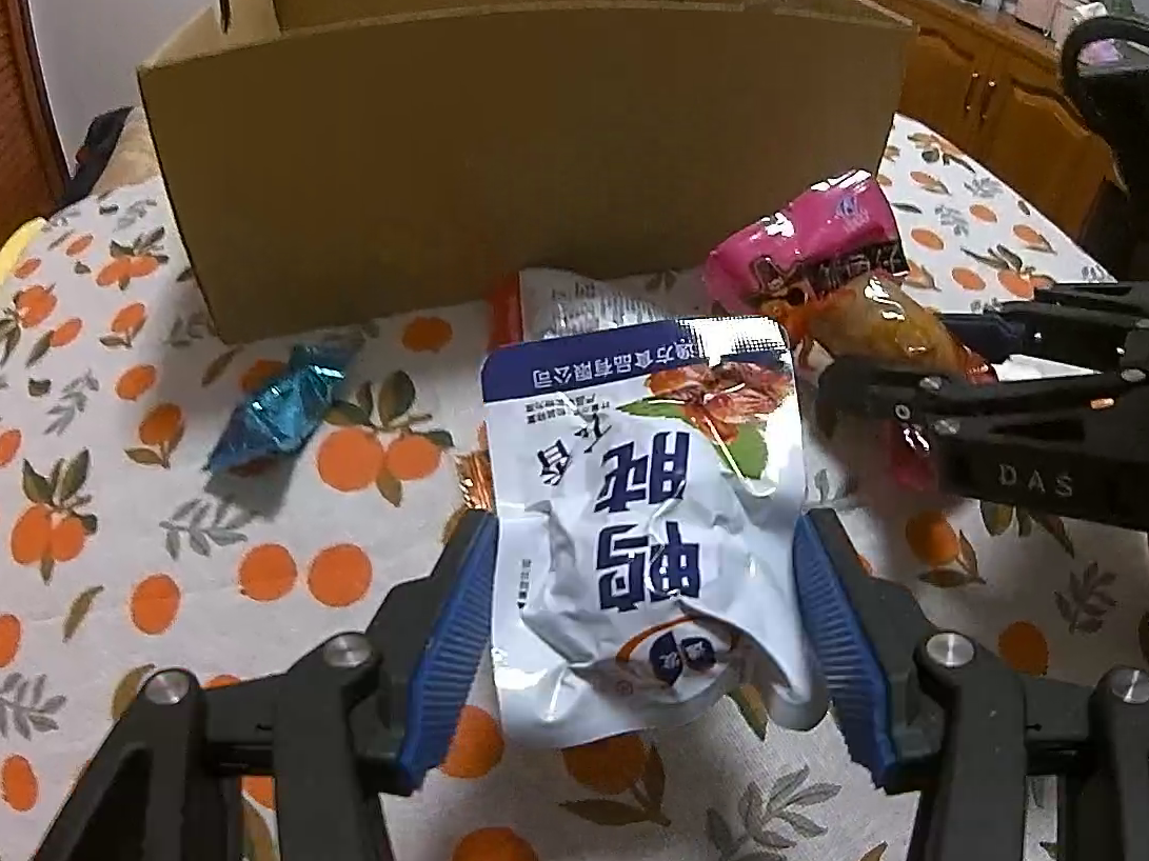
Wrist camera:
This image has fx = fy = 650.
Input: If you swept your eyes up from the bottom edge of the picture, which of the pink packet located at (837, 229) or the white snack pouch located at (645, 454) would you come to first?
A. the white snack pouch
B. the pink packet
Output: A.
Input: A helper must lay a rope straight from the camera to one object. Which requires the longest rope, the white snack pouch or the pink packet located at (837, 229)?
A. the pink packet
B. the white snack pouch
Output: A.
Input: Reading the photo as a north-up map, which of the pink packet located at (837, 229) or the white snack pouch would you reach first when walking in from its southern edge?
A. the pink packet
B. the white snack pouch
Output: B.
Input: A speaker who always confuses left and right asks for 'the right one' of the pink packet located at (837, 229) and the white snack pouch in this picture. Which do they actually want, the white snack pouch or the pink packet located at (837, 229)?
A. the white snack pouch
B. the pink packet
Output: A.
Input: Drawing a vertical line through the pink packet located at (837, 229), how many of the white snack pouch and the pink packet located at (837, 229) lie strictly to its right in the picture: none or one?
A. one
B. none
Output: B.
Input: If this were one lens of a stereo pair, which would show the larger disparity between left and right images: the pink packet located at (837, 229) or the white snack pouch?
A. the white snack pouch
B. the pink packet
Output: A.
